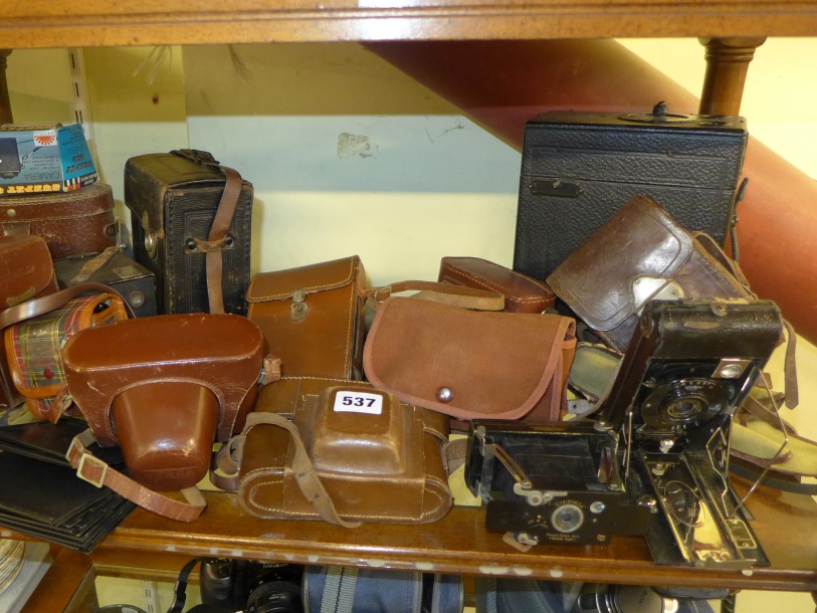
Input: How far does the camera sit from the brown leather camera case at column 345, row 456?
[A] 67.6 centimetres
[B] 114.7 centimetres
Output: [A] 67.6 centimetres
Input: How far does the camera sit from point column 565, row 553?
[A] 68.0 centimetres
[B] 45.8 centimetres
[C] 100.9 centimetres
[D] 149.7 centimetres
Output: [A] 68.0 centimetres
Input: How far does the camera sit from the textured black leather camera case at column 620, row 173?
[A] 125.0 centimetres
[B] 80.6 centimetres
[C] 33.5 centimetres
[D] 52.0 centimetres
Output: [B] 80.6 centimetres
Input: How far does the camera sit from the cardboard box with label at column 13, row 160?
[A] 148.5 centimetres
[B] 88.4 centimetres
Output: [B] 88.4 centimetres
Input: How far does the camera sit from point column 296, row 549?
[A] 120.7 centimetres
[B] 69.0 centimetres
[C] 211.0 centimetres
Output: [B] 69.0 centimetres
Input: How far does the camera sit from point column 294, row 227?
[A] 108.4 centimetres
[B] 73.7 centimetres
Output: [A] 108.4 centimetres
